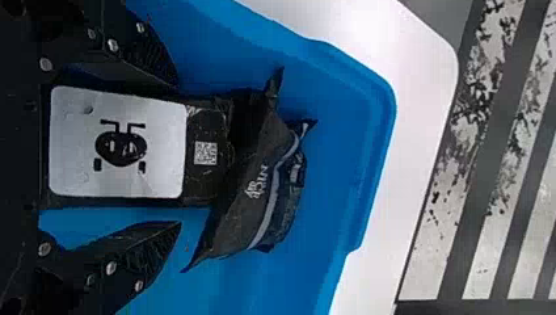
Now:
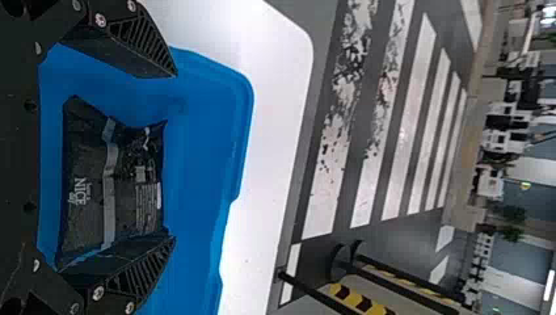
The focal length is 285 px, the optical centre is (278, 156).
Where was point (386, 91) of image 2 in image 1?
[521, 135]
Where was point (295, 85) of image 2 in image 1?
[432, 110]
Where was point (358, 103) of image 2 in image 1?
[481, 147]
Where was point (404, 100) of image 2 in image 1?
[549, 148]
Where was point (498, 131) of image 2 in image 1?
out of view
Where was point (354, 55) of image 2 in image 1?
[480, 93]
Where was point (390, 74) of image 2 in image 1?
[528, 115]
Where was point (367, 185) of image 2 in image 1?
[489, 249]
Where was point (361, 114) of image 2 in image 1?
[484, 161]
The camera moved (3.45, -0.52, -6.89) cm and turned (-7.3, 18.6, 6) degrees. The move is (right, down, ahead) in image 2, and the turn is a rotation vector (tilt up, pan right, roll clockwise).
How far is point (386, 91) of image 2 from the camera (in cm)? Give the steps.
In image 1: (521, 135)
Lens distortion: small
With the camera's turn undone = (521, 135) rotated by (7.3, -18.6, -6) degrees = (391, 88)
Shift in x = 391 - 386 = 5 px, too small to triangulate
Estimated depth: about 255.5 cm
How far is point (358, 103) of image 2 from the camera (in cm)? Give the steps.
In image 1: (481, 147)
Lens distortion: small
With the camera's turn undone = (481, 147) rotated by (7.3, -18.6, -6) degrees = (363, 100)
Shift in x = 363 - 358 = 5 px, too small to triangulate
Estimated depth: about 219.9 cm
